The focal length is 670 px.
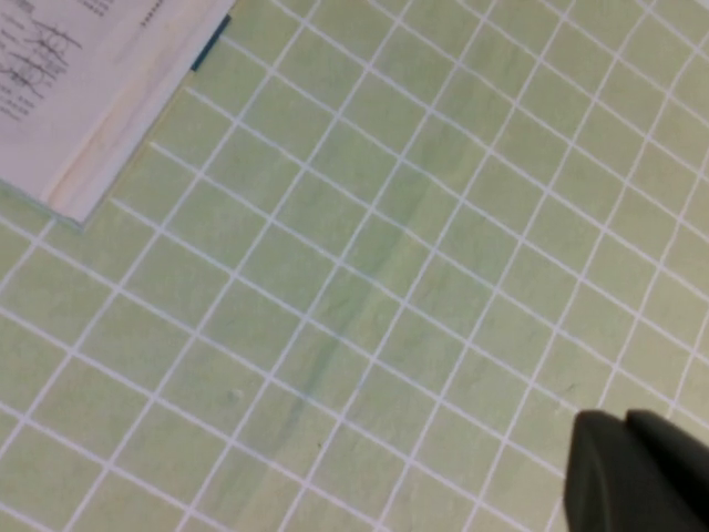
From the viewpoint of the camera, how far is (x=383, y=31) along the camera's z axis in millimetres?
443

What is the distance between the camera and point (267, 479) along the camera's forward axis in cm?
37.4

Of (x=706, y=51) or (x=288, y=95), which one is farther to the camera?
(x=706, y=51)

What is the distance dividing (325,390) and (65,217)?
17.3cm

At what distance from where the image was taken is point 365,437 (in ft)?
1.288

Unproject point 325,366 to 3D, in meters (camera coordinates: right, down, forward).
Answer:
(-0.016, 0.050, 0.394)

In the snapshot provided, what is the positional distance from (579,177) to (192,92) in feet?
0.860

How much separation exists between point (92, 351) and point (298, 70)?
0.684 feet

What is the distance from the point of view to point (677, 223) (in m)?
0.478

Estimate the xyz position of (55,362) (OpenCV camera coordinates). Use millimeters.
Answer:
(-155, 43, 356)

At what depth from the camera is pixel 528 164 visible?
0.455m

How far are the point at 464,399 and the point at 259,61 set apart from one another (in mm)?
243

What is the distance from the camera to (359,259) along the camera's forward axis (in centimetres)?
41.1

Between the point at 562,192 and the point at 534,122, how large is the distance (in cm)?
5.2

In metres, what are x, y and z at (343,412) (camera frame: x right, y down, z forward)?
(-0.005, 0.077, 0.392)

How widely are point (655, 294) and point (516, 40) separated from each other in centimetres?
19.9

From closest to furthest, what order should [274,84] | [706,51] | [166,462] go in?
[166,462] → [274,84] → [706,51]

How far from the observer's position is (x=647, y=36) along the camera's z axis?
49.2 centimetres

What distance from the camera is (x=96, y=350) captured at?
362 mm

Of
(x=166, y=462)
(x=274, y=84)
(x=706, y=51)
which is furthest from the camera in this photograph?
(x=706, y=51)

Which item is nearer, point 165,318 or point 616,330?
point 165,318

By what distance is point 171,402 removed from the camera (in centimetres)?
36.7

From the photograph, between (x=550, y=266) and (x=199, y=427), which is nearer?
(x=199, y=427)
